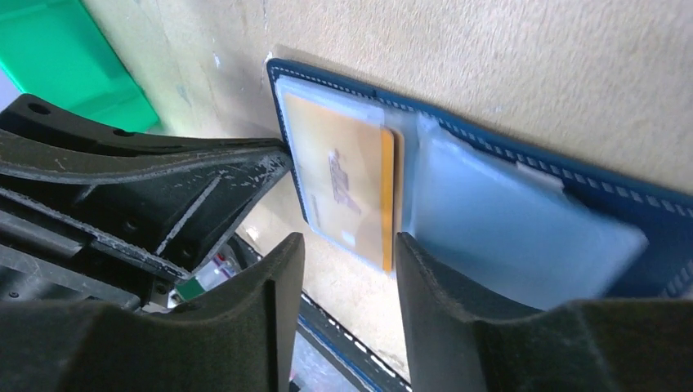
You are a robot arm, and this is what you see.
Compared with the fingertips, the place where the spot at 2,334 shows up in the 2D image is lower.
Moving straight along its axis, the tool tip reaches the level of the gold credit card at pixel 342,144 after 2.3cm.
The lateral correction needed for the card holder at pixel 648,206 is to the right.
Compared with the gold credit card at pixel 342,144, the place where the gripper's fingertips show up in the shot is lower.
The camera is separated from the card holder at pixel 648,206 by 8.0cm.
